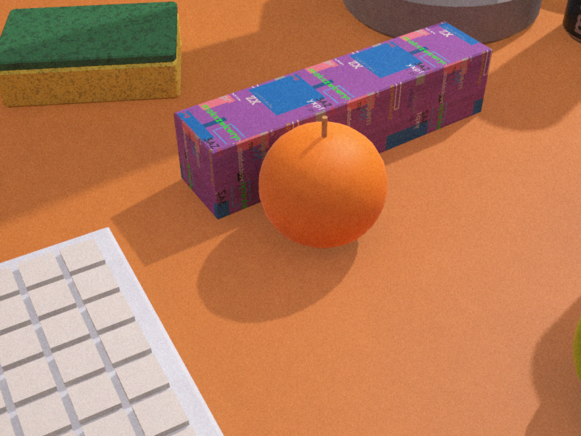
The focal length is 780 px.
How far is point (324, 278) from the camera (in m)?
0.360
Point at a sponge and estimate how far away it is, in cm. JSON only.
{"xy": [90, 54], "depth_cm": 45.3}
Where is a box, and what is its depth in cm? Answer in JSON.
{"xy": [343, 89], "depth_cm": 40.2}
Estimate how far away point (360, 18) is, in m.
0.539
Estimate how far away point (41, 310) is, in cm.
32.3
